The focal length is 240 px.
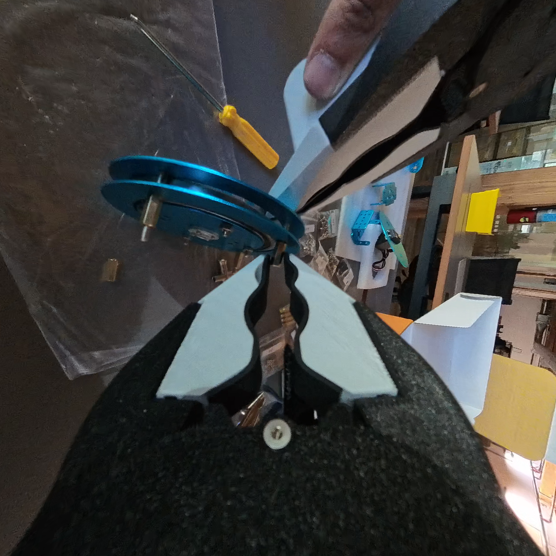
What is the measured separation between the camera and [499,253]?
397.2cm

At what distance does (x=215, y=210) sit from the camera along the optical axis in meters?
0.114

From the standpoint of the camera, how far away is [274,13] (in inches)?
9.57

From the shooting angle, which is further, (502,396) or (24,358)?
(502,396)

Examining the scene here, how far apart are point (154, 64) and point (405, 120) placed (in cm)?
18.4

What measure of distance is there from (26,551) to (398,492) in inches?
2.53

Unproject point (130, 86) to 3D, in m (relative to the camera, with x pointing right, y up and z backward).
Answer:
(-0.102, 0.133, -0.168)

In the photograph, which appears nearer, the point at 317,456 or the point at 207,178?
the point at 317,456

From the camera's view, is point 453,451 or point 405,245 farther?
point 405,245

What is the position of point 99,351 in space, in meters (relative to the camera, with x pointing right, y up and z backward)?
(-0.130, -0.054, -0.176)

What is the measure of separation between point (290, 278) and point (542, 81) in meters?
2.906

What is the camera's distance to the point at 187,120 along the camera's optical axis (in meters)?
0.199

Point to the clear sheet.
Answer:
[86,210]

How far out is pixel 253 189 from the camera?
4.28 inches

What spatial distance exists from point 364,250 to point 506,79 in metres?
0.347

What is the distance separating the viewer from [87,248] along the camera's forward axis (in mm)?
163

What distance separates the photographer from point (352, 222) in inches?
16.02

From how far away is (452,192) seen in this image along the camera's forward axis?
1102mm
